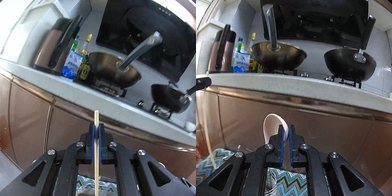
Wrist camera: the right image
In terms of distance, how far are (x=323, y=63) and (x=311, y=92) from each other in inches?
24.94

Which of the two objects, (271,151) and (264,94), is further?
(264,94)

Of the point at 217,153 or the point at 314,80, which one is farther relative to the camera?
the point at 217,153

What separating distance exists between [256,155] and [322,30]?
2.848 feet

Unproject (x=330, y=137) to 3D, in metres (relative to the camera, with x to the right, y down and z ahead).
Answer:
(0.108, 0.115, 0.253)

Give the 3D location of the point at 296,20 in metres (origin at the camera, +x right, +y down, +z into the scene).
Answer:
(0.038, -0.624, 0.595)

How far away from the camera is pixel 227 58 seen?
378 mm

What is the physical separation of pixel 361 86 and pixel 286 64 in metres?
0.71

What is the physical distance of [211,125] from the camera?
0.33 metres

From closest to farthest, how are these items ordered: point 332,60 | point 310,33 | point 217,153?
point 217,153
point 332,60
point 310,33

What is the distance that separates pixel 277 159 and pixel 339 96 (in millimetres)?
209

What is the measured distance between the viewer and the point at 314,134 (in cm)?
25.9

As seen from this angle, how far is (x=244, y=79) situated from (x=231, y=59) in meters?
0.30

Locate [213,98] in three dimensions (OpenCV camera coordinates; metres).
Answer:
(-0.334, -0.001, 0.301)

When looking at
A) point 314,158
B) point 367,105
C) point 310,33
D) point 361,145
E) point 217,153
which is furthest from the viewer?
point 310,33

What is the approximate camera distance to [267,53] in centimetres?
42.8

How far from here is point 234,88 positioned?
27.2 centimetres

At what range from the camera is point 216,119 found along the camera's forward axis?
1.037ft

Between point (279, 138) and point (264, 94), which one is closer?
point (279, 138)

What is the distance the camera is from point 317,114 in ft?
0.81

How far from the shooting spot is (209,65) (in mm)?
337

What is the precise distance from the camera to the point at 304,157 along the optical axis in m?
0.07

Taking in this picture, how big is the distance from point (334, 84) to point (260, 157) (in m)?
0.22
